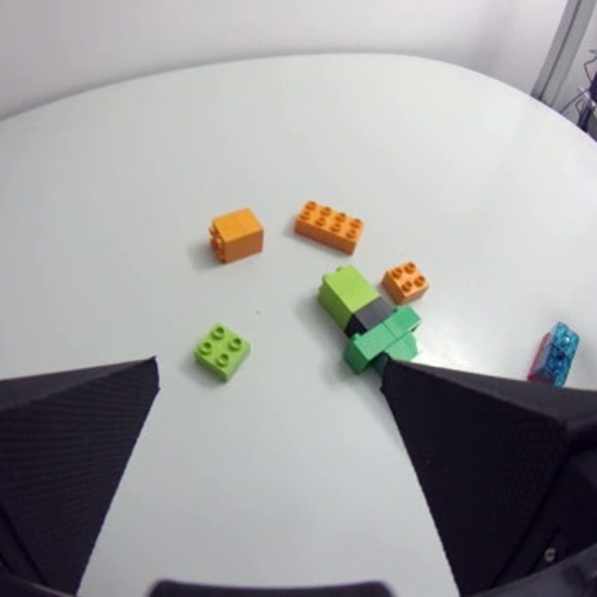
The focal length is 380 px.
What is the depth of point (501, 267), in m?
0.367
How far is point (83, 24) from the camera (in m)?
0.468
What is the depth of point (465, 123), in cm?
56.3
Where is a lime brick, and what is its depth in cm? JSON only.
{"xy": [223, 350], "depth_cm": 27.4}
